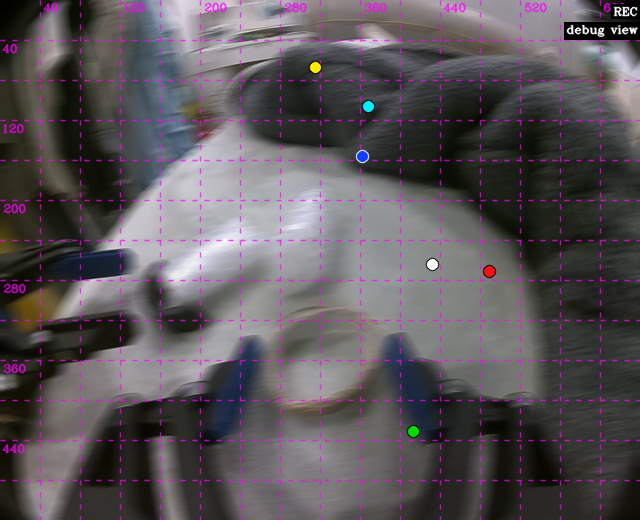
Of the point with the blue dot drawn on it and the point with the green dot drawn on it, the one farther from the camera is the point with the blue dot drawn on it.
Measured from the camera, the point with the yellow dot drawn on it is 8.1 inches away.
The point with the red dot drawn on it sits 5.8 inches from the camera.
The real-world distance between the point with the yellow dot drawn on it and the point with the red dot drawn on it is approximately 9.8 inches.
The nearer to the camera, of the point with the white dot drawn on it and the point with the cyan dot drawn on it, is the point with the white dot drawn on it.
